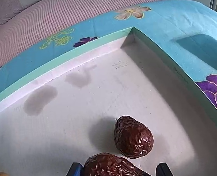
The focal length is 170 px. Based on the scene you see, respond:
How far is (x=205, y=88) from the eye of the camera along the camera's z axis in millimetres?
179

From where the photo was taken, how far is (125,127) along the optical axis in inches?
5.72

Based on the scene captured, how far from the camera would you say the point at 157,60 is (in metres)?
0.215

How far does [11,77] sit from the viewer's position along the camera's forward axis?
0.979ft

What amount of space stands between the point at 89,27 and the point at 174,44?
180 millimetres

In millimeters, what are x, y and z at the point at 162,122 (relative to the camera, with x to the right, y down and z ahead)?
(58, 36, 167)

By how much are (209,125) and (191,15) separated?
0.262 m

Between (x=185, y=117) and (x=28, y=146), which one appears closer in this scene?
(x=185, y=117)

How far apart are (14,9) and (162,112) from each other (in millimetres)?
743

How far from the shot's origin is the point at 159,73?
0.210 metres

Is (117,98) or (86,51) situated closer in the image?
(117,98)

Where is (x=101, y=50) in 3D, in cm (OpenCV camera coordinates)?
(-1.1, -6.0, 25.2)

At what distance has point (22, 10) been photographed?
606 mm

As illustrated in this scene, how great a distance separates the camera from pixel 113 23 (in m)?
0.320

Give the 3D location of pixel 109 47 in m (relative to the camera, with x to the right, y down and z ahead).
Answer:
(0.002, -0.064, 0.255)

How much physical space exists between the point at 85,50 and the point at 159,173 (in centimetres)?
19.9

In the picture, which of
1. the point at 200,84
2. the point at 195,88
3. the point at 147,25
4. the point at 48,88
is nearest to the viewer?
the point at 195,88

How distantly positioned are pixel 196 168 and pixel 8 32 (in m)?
0.631

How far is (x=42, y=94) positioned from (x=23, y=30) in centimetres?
32.9

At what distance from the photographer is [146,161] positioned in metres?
0.145

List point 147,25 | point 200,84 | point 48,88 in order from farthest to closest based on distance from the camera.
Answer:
point 147,25 → point 48,88 → point 200,84

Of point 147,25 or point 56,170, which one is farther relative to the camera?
point 147,25

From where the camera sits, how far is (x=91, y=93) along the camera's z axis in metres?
0.215
